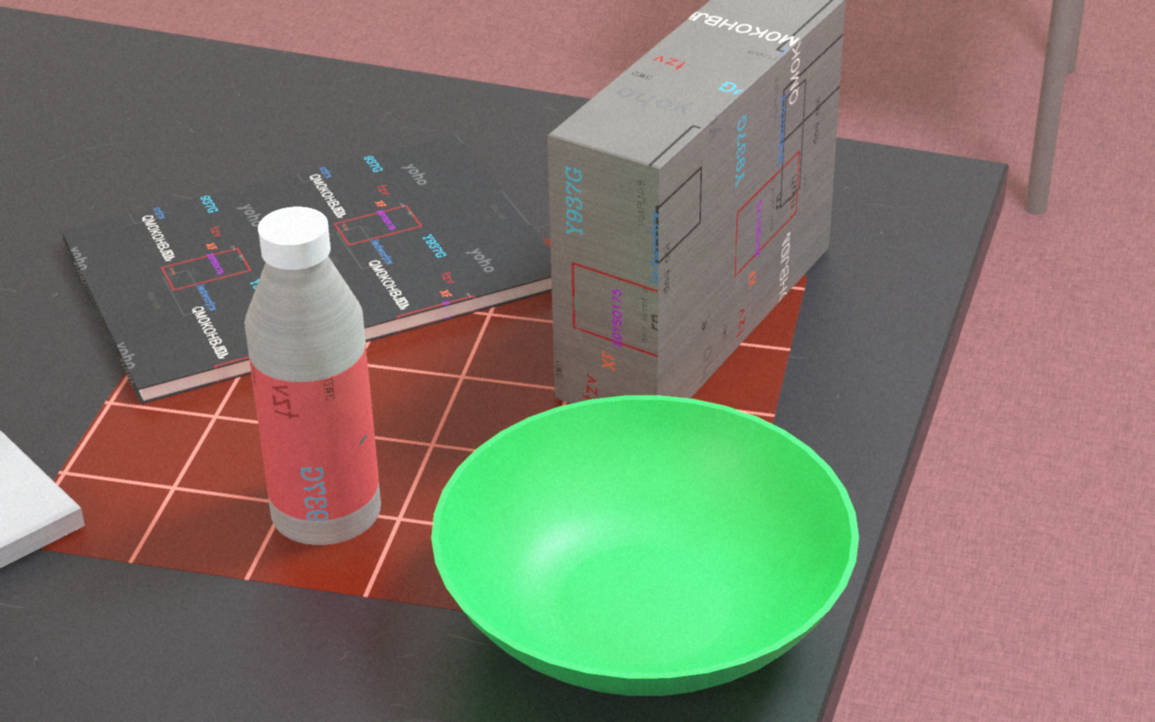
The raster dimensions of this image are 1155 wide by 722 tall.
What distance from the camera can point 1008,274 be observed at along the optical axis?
8.283 ft

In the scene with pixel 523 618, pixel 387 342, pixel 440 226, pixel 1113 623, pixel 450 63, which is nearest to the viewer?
pixel 523 618

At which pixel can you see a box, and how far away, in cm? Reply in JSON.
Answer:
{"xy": [692, 197], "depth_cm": 98.5}

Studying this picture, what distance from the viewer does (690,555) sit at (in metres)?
0.96

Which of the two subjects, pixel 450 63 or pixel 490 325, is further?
pixel 450 63

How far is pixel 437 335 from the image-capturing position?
3.637 feet

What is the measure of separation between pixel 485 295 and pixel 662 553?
0.730 ft

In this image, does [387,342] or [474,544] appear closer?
[474,544]

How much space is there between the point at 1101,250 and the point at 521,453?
5.725 feet

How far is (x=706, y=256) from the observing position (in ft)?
3.35

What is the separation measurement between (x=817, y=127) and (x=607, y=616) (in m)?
0.31

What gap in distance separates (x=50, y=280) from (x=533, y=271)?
0.891 feet

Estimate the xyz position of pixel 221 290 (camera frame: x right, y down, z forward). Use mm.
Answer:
(-194, -39, 1128)

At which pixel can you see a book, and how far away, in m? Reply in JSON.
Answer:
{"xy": [385, 242], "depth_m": 1.163}

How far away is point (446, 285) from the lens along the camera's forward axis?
112.8cm

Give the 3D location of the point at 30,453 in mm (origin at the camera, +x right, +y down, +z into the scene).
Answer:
(-273, 46, 1034)

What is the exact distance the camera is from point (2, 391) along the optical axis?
3.528 ft

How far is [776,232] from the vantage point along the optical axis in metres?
1.09

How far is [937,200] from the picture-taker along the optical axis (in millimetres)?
1209
